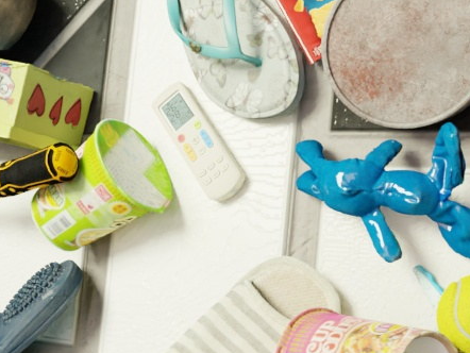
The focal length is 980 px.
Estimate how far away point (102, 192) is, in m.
0.863
